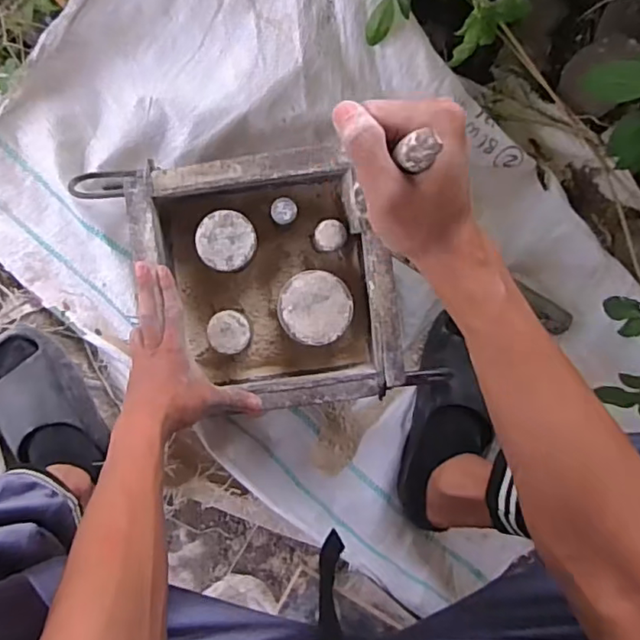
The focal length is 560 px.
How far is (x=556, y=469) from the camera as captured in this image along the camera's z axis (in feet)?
1.06

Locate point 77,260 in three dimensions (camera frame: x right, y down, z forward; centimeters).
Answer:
(-27.8, -6.9, 63.4)

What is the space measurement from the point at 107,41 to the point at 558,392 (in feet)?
1.78

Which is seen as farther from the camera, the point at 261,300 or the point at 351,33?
the point at 261,300

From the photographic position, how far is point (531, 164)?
0.65 metres

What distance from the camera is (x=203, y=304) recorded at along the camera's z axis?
61.5 centimetres

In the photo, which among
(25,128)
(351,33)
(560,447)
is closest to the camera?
(560,447)

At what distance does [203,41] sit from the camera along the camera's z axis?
1.870 feet

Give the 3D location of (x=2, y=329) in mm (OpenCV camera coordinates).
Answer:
(-369, 11, 639)

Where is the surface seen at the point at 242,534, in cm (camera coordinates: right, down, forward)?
(-9.6, 26.2, 68.7)

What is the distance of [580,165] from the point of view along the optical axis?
672 millimetres

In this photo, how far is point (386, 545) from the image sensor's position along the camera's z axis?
662 millimetres

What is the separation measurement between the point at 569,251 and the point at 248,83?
0.41 m

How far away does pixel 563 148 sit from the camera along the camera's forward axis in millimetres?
672

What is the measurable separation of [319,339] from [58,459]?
1.025ft

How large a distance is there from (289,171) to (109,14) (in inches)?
9.74

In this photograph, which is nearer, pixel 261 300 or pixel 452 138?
pixel 452 138

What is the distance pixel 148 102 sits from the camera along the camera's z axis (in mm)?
588

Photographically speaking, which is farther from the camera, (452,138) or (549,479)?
(549,479)

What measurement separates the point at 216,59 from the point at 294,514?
0.49 metres

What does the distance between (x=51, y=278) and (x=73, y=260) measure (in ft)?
0.12

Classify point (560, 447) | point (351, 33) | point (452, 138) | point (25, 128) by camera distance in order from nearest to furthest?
point (452, 138), point (560, 447), point (351, 33), point (25, 128)

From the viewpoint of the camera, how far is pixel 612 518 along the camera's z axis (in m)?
0.31
